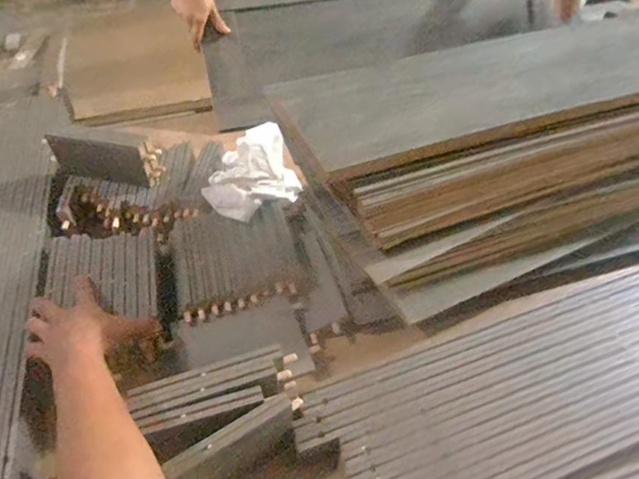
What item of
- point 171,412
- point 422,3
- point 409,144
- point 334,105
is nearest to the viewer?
point 171,412

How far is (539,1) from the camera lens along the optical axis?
0.95 m

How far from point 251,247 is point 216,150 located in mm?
230

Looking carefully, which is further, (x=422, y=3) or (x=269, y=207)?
(x=422, y=3)

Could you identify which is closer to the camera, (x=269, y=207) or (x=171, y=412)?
(x=171, y=412)

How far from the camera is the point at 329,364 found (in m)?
0.54

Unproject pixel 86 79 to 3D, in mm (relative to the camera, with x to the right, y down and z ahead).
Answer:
(-1057, -715, 1890)

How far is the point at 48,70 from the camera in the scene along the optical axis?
2.27 meters

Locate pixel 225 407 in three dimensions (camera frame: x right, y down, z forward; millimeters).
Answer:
(-90, 158, 390)

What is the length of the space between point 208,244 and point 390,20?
65.3cm

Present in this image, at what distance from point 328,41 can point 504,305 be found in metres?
0.66

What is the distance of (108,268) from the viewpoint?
0.54 metres

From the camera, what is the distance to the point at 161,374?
0.47 m

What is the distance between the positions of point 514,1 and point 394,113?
2.349 ft

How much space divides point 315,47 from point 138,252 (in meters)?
0.62

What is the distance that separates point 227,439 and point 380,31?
0.87 metres

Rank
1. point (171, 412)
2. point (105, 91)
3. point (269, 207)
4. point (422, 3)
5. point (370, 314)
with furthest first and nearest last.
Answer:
point (105, 91) > point (422, 3) > point (269, 207) > point (370, 314) > point (171, 412)

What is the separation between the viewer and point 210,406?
0.39 meters

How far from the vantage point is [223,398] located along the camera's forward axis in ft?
1.29

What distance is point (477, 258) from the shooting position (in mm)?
558

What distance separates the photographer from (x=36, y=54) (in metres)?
2.25

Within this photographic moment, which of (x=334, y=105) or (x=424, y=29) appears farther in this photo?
(x=424, y=29)

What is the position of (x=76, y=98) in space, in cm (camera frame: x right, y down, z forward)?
(-109.7, -62.9, 187.5)
